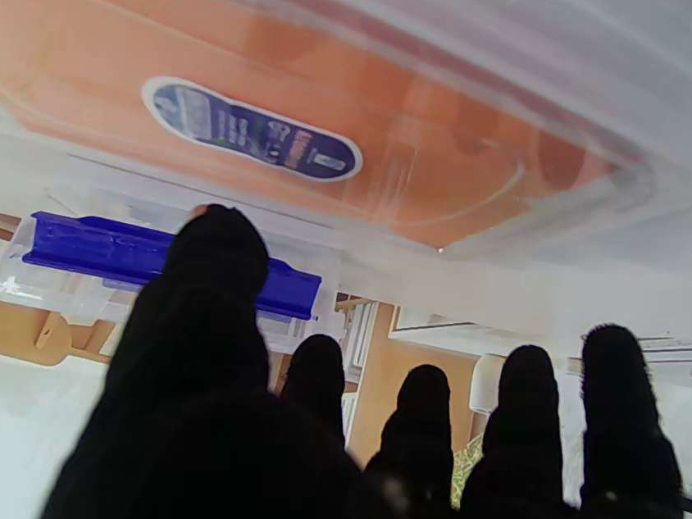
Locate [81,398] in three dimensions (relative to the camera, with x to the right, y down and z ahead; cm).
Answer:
(-27.9, 14.8, 50.6)

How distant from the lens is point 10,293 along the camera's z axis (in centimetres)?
25.9

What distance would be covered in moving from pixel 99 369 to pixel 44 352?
0.06m

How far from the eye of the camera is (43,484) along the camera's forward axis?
474 mm

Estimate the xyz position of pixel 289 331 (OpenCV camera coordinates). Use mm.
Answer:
(-36, 46, 294)

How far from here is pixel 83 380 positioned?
51.0cm

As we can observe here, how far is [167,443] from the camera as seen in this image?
0.182ft

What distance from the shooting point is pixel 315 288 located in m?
0.29

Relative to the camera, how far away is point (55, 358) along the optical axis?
0.51 meters

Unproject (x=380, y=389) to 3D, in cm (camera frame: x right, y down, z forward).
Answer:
(4.7, 17.5, 59.9)

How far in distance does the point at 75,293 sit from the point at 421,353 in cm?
43.9

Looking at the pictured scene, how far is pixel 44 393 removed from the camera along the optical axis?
1.633 ft

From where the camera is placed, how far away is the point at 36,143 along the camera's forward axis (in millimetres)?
216

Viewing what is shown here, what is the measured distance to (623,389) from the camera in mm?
98
